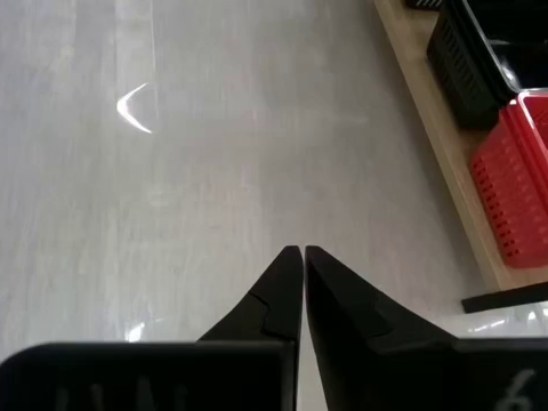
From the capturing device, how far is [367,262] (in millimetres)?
296

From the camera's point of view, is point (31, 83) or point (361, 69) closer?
point (31, 83)

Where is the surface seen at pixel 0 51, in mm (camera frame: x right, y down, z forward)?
(-226, -127, 306)

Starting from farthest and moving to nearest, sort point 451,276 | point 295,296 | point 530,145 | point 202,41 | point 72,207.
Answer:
point 202,41
point 451,276
point 72,207
point 530,145
point 295,296

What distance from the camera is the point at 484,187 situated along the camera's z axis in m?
0.276

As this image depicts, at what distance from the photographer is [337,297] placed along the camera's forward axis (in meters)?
0.073

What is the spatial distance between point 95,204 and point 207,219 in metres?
0.081

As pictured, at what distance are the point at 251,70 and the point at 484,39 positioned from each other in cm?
19.2

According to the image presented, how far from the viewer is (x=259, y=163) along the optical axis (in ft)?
1.019

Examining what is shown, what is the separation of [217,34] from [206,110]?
3.52 inches

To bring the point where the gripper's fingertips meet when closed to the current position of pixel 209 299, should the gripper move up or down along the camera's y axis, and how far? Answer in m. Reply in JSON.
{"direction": "down", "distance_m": 0.048}

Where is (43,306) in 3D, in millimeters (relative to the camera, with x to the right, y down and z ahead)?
(-148, 65, 240)

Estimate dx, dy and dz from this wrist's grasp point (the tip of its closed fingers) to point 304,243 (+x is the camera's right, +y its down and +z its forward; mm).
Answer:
(12, 12, 182)

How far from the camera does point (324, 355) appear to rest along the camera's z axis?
0.081m

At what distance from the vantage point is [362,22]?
400 mm

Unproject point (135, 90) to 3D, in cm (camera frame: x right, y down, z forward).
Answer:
(-11.8, -9.7, 31.5)

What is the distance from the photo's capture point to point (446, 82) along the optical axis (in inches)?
12.28

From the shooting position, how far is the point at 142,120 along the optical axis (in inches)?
12.04

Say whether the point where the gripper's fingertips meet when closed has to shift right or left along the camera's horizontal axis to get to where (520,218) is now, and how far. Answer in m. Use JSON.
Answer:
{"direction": "right", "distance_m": 0.153}

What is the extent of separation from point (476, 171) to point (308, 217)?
13.4cm

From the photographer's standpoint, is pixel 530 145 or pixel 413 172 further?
pixel 413 172

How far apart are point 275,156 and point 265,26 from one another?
0.150 m

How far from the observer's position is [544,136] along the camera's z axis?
0.283m

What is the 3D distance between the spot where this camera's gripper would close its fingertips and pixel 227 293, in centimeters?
16.9

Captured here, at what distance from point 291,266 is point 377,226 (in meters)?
0.235

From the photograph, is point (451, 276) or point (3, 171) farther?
point (451, 276)

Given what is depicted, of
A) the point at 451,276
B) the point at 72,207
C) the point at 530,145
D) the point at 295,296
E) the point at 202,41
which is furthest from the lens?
the point at 202,41
